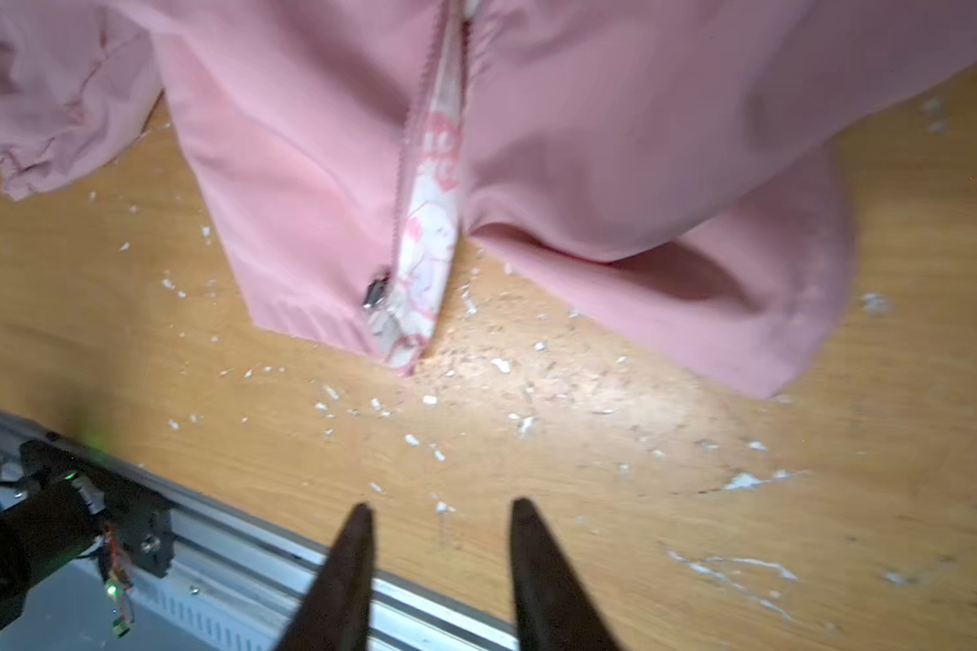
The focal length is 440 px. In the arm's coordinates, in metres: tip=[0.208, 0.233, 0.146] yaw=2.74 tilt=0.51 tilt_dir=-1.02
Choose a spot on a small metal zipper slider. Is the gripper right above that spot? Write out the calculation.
Small metal zipper slider: pixel (377, 295)
Going straight down, the gripper lands at: (547, 330)
Gap right in the picture ≈ -0.089 m
Gap up in the picture ≈ 0.012 m
Picture right, in the arm's axes = (cos(yaw), sin(yaw)) = (cos(2.74), sin(2.74)) = (-0.920, 0.391)
Picture up, in the arm's axes = (-sin(yaw), cos(yaw)) = (-0.391, -0.920)
Move = gap right × picture right + gap up × picture up = -0.089 × (-0.920, 0.391) + 0.012 × (-0.391, -0.920) = (0.077, -0.046) m
Target = tip + move = (0.208, 0.233) + (0.077, -0.046) = (0.285, 0.187) m
Distance to move = √(0.077² + (-0.046)²) = 0.090 m
Lined up (within 0.02 m)? 0.090 ≥ 0.02, so no
